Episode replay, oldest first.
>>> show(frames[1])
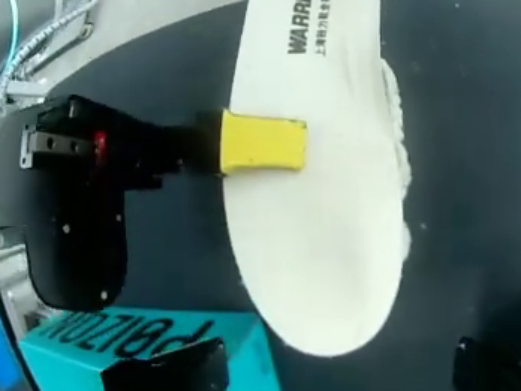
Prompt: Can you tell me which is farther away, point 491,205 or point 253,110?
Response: Point 491,205 is further.

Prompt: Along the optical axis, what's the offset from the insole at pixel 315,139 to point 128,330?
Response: By about 9.0 in.

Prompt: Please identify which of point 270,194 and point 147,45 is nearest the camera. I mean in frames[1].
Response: I'd say point 270,194.

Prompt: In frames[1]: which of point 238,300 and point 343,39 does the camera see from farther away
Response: The farther one is point 238,300.

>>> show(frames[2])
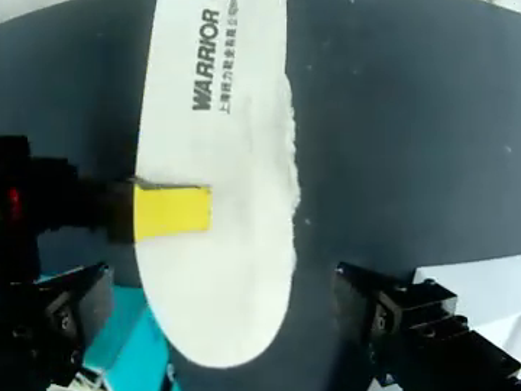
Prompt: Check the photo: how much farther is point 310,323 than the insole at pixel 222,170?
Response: It's 10.0 in farther away.

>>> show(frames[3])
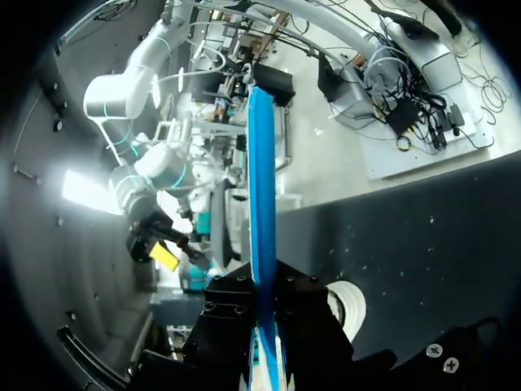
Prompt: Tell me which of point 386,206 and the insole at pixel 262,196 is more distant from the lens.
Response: Point 386,206 is farther.

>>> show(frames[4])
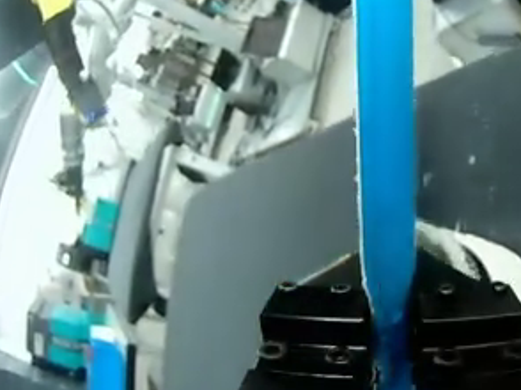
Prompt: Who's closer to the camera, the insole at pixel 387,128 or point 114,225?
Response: The insole at pixel 387,128 is closest.

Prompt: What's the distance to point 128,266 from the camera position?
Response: Approximately 50.8 in.

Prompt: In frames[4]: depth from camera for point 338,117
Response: Maybe 67.2 in.

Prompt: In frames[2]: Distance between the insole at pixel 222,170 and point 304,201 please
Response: I get 8.5 in.

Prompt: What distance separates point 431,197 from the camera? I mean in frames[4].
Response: Approximately 7.5 in.

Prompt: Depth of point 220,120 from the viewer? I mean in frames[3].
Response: Roughly 83.1 in from the viewpoint.

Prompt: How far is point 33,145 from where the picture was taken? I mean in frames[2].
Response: Around 12.9 in.

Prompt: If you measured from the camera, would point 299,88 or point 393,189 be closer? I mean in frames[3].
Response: Going with point 393,189.

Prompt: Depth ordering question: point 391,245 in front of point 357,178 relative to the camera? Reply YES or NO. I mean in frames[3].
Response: YES.

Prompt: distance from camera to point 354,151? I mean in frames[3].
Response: 40.7 in, roughly.

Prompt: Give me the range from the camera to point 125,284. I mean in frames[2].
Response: I'd say 15.1 in.

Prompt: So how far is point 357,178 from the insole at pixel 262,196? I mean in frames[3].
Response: Around 44.3 in.

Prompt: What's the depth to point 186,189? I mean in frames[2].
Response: About 5.4 in from the camera.

